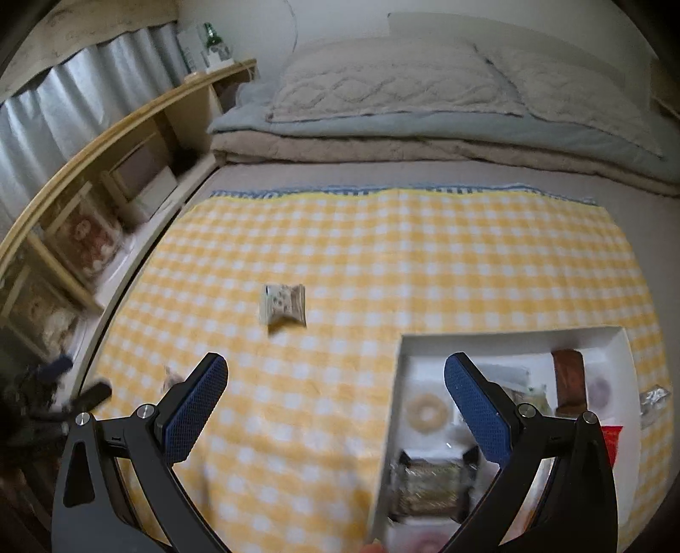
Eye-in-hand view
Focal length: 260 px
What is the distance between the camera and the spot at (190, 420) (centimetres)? about 7.4 cm
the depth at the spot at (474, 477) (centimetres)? about 17.5 cm
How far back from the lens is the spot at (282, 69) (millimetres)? about 788 mm
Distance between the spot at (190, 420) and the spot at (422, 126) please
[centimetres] about 72.5 cm
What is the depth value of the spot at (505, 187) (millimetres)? about 440 mm
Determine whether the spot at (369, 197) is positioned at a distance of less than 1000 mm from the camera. yes
